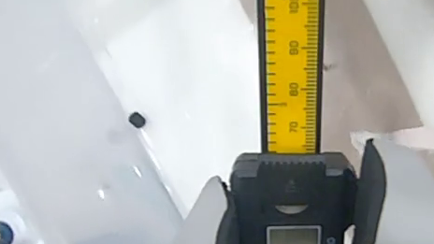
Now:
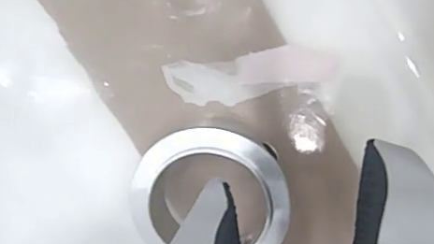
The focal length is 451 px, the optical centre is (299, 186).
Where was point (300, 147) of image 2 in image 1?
hidden
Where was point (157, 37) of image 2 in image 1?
[349, 117]
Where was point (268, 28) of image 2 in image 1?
[415, 116]
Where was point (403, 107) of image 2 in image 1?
out of view
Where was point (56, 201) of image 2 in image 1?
hidden
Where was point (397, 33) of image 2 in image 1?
out of view
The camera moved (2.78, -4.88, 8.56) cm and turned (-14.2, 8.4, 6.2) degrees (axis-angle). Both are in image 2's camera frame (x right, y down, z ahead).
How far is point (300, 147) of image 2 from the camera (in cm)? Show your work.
Same point in image 1: hidden, so can't triangulate
Depth: about 14.4 cm
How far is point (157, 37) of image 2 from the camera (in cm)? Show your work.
Same point in image 1: (349, 117)
Lens distortion: small
With the camera's turn undone = (349, 117) rotated by (14.2, -8.4, -6.2) degrees = (269, -6)
Parallax in x = 269 - 157 = 112 px
Pixels from centre = 269 - 299 = -30 px
Depth = (focal length * move right - pixels from centre * move ahead) / parallax = (451 * 2.78 - (-30) * 8.56) / 112 = (1253.78 - (-256.8)) / 112 = 1510.58 / 112 = 13.5 cm
